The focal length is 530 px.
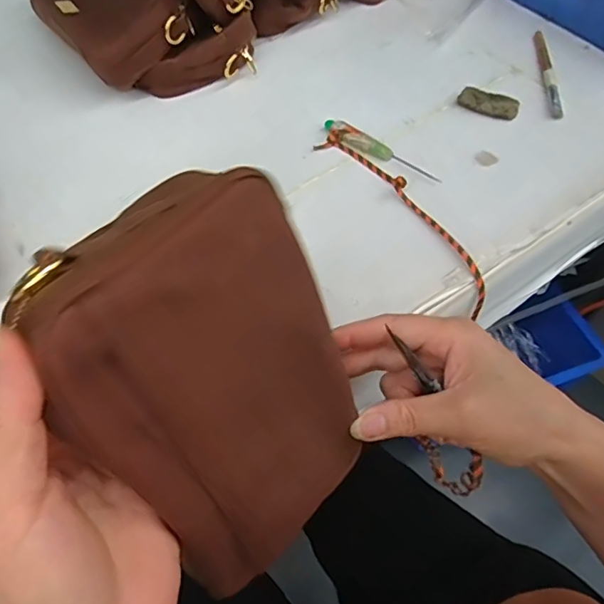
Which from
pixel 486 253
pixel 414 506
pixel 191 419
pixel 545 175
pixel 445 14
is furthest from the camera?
pixel 445 14

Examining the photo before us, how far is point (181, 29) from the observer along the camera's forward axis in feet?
1.589

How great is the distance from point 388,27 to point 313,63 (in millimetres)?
98

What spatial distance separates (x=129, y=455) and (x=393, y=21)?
56.2cm

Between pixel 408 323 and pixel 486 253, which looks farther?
pixel 486 253

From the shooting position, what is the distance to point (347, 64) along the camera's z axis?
55.6 cm

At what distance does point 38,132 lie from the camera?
48.9cm

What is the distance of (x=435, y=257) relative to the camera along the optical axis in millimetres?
408

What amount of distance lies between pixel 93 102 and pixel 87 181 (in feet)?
0.320

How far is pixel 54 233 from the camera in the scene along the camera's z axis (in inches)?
16.85

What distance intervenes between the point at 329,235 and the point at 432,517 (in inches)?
12.16

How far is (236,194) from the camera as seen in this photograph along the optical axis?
0.200 m

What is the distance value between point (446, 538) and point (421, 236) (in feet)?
1.003

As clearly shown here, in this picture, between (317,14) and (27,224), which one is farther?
(317,14)

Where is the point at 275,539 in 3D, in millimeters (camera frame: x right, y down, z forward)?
(-14, 116, 254)

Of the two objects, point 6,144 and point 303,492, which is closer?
point 303,492

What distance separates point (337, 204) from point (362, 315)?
0.111 m

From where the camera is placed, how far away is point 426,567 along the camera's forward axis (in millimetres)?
512

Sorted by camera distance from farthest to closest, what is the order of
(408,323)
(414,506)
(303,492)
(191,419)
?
(414,506)
(408,323)
(303,492)
(191,419)

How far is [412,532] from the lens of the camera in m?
0.527

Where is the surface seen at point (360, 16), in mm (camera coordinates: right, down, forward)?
(62, -312, 602)

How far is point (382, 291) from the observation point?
15.54 inches

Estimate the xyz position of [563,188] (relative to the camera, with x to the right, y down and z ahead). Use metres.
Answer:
(0.213, -0.092, 0.453)
